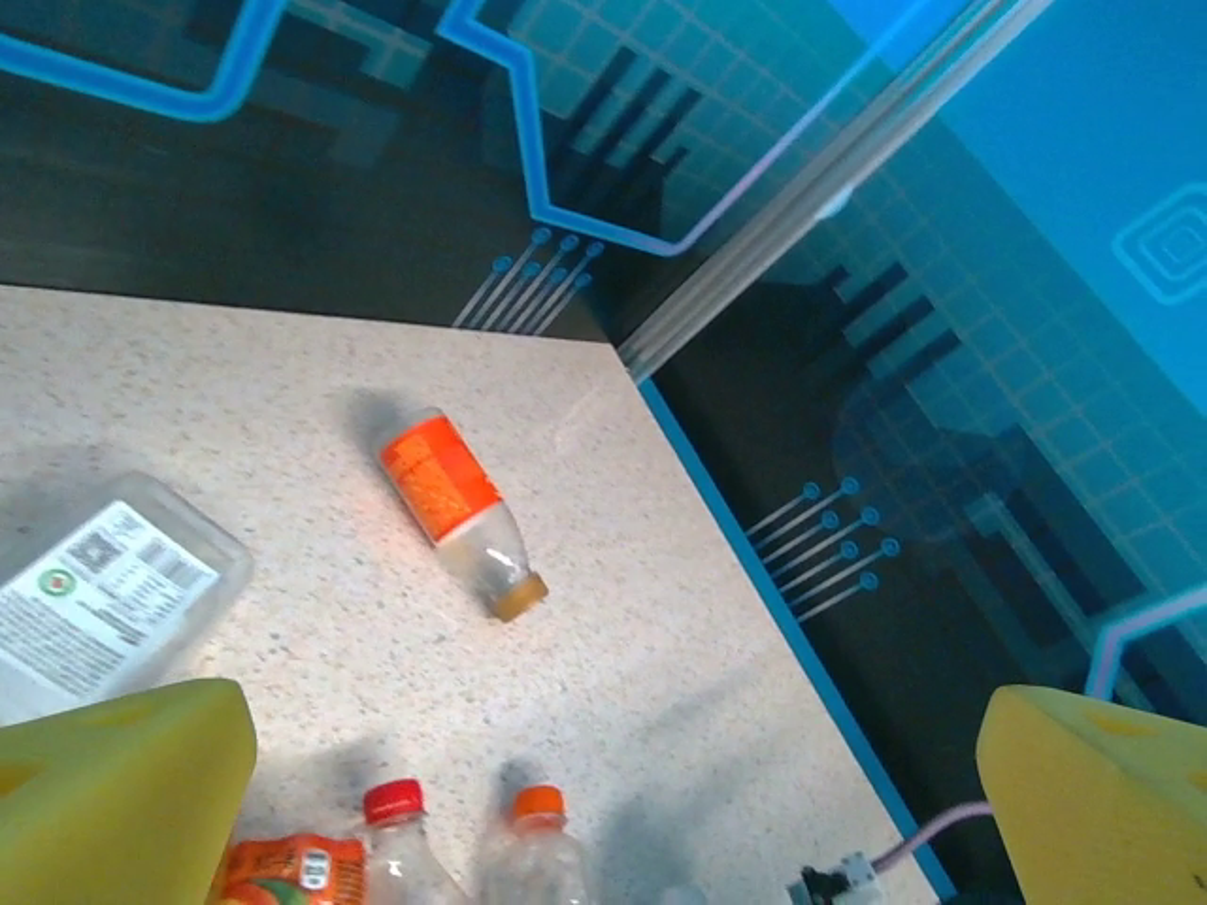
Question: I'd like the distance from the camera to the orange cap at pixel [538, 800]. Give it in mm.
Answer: roughly 431 mm

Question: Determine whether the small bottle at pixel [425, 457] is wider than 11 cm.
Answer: no

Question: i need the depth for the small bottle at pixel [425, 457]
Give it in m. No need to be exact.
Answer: roughly 0.50 m

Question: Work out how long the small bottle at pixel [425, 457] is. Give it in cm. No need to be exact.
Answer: roughly 15 cm

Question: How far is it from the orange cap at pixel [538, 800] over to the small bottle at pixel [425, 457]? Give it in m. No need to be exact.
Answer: roughly 0.23 m

